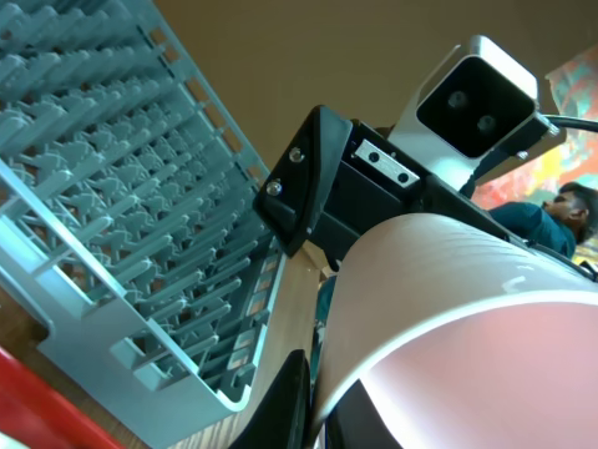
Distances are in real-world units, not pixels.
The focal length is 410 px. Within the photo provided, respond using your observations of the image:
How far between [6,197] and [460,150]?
12.45 inches

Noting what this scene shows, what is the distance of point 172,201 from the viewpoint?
0.592 m

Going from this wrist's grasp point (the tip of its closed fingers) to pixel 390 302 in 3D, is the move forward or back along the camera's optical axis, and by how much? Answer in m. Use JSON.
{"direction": "back", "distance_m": 0.020}

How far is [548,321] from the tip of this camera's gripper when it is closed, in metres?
0.061

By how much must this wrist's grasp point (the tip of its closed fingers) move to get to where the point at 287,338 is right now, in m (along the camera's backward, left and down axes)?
(-0.641, 0.025, 0.173)

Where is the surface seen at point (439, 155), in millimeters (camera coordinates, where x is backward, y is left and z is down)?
(-214, -76, -37)

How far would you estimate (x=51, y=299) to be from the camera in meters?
0.335

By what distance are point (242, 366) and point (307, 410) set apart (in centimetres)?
39.2

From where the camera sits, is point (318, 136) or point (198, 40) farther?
point (198, 40)

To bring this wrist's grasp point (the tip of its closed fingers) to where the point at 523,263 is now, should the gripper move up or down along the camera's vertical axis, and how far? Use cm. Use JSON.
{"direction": "up", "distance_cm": 2.7}

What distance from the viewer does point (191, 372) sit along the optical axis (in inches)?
14.06

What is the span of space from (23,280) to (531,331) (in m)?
0.360

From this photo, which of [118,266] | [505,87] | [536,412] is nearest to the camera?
[536,412]

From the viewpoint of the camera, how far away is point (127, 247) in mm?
490

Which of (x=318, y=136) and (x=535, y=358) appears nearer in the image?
(x=535, y=358)

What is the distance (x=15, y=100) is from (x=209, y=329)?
32.4cm

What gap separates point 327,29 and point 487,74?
0.722 m

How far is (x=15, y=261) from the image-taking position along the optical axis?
32.3cm

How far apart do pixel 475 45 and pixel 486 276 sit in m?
0.147

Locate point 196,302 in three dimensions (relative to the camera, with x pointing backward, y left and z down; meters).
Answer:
(-0.521, 0.130, 0.099)

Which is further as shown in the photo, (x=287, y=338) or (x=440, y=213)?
(x=287, y=338)

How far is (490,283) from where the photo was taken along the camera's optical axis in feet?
0.215

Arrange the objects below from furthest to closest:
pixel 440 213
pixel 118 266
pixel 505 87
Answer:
pixel 118 266, pixel 440 213, pixel 505 87

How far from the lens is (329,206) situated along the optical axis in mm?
229

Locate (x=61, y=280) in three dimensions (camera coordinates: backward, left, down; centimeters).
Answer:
(-33.4, 19.1, 4.5)

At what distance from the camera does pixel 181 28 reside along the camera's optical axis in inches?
33.31

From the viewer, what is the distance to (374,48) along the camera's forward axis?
0.818 meters
